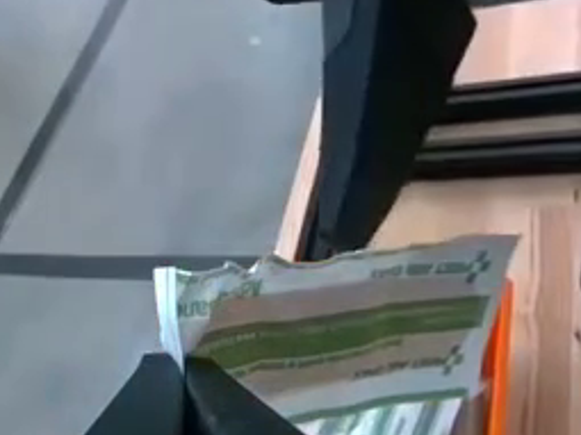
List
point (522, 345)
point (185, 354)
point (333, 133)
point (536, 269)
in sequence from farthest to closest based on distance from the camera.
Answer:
point (536, 269)
point (522, 345)
point (333, 133)
point (185, 354)

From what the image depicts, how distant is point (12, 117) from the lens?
7.767ft

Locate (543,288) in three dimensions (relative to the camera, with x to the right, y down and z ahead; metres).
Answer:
(0.140, 0.042, 0.461)

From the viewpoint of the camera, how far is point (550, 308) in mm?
450

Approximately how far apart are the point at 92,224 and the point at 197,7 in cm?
92.4

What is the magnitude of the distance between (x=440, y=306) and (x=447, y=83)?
5.1 centimetres

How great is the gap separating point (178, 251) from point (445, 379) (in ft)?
5.341

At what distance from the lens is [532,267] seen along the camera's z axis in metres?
0.471

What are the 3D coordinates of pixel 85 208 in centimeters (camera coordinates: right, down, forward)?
(-55.6, -2.8, 195.4)

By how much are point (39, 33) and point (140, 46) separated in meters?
0.545

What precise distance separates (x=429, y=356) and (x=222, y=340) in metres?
0.044

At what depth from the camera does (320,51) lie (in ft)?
6.916

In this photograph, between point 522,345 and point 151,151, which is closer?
point 522,345

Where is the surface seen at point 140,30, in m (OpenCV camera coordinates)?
(-0.507, -0.626, 2.476)

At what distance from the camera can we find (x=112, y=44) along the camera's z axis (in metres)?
2.481

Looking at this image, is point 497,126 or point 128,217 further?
point 128,217

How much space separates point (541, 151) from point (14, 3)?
9.412 feet

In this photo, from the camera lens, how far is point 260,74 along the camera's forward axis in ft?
6.948

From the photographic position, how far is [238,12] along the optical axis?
2368mm

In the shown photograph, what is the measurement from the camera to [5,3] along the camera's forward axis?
2956 mm

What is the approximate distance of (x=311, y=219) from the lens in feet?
1.703

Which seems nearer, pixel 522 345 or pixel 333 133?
pixel 333 133

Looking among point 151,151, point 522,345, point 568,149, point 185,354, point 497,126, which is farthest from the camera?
point 151,151
